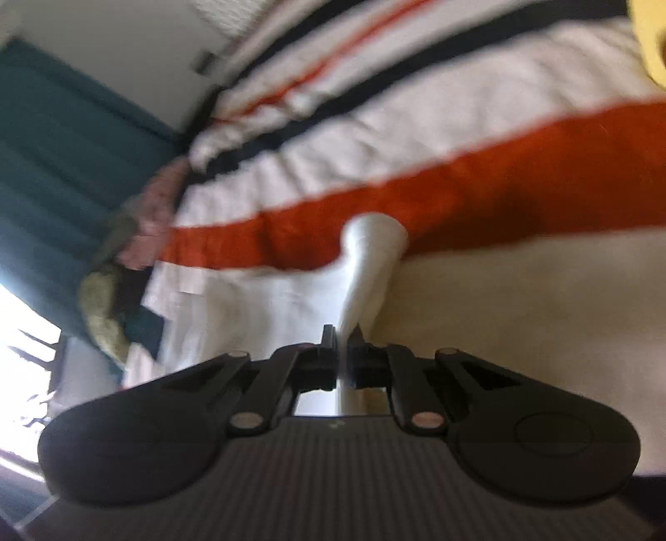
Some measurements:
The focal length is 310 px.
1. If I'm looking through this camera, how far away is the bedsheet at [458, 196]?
19.2 cm
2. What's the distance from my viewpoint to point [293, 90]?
56.5 cm
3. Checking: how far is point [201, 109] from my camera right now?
151.1 cm
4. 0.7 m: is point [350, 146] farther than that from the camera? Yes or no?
no
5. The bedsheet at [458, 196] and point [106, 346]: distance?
156.0 cm
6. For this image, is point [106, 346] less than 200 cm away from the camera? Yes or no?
yes
